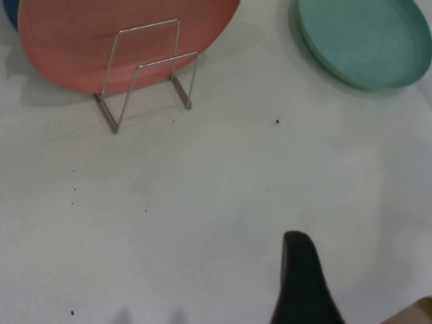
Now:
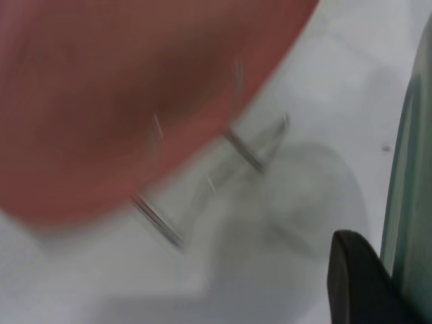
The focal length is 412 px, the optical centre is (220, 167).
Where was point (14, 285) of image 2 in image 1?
[4, 125]
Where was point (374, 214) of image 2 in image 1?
[258, 161]
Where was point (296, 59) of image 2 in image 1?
[238, 51]
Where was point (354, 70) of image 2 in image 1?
[275, 71]
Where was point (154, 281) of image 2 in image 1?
[97, 153]
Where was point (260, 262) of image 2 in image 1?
[171, 165]
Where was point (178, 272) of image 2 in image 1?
[114, 153]
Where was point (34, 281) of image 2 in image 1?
[17, 127]
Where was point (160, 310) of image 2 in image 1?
[95, 171]
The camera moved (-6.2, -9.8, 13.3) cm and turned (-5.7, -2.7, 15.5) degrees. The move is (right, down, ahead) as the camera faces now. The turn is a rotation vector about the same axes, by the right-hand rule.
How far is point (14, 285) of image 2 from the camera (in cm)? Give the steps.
Same point in image 1: (4, 125)
Lens distortion: small
With the camera's turn undone = (4, 125) rotated by (5.7, 2.7, -15.5) degrees = (18, 141)
Parallax in y = 141 - 285 = -144 px
Pixels from centre = 141 - 167 = -26 px
Depth = (focal length · move down - pixels from centre · move ahead) / parallax = (412 · (-9.8) - (-26) · 13.3) / (-144) = (-4037.6 - (-345.8)) / (-144) = -3691.8 / (-144) = 25.6 cm
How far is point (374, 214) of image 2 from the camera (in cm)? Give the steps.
Same point in image 1: (258, 161)
Lens distortion: small
With the camera's turn undone = (258, 161) rotated by (5.7, 2.7, -15.5) degrees = (269, 107)
Parallax in y = 107 - 214 = -107 px
Pixels from centre = 107 - 167 = -60 px
Depth = (focal length · move down - pixels from centre · move ahead) / parallax = (412 · (-9.8) - (-60) · 13.3) / (-107) = (-4037.6 - (-798)) / (-107) = -3239.6 / (-107) = 30.3 cm
